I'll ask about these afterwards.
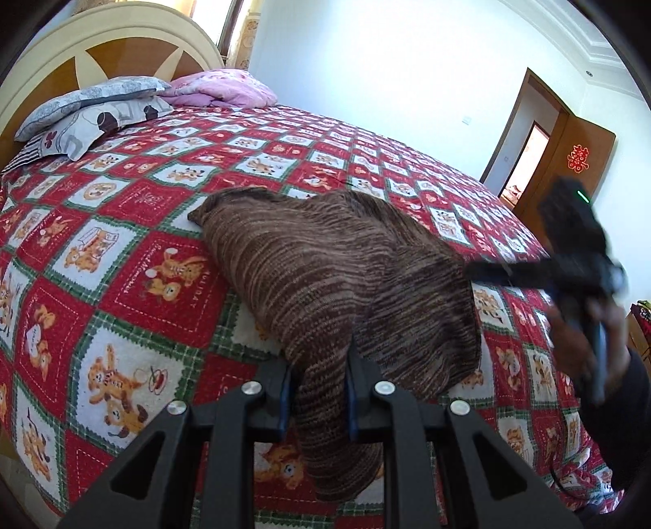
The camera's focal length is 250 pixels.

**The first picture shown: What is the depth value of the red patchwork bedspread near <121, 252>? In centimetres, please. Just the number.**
16.3

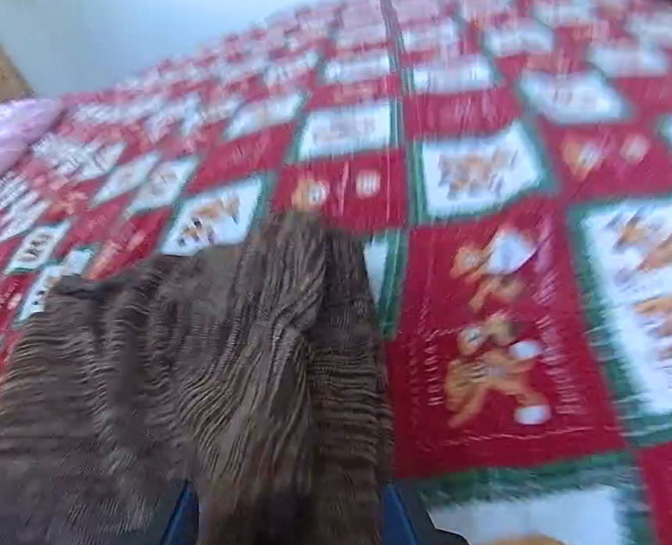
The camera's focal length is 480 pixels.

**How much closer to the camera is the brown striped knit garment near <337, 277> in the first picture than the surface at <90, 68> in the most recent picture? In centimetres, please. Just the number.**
177.9

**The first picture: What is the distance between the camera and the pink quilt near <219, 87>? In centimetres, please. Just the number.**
79.0

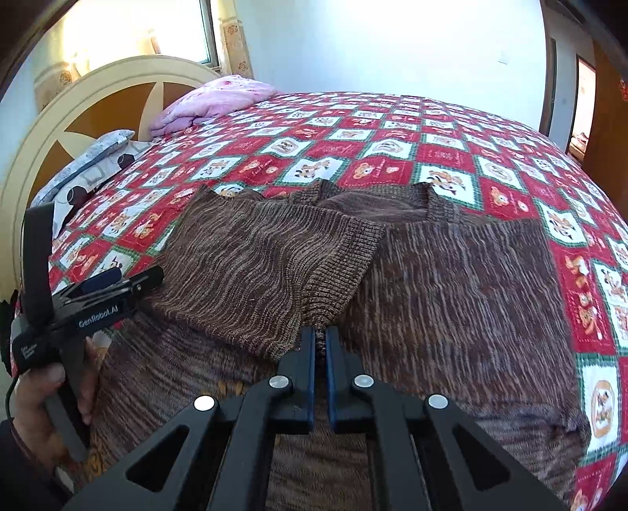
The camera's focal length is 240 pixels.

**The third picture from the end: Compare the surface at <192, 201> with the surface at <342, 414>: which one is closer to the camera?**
surface at <342, 414>

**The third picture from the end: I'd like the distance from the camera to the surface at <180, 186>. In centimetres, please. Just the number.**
26.4

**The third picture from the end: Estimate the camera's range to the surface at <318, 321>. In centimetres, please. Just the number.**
10.8

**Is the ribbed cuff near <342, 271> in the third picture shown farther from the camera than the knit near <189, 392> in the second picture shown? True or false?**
false

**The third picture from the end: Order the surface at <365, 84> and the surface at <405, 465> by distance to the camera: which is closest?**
surface at <405, 465>

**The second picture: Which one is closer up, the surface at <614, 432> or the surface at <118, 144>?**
surface at <614, 432>

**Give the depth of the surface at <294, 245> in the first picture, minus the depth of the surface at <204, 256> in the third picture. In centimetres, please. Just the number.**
-4.6

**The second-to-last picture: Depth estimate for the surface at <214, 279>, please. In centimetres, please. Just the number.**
24.6

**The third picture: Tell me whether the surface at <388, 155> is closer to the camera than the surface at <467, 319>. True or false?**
false

